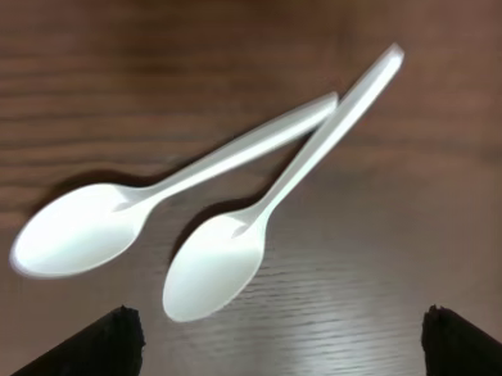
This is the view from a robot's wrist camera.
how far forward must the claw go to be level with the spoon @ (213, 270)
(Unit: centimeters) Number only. 9.3
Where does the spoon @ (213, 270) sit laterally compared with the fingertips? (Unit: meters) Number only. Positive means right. -0.030
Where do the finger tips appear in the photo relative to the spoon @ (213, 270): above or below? below
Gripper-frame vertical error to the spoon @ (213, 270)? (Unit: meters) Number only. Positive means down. 0.056
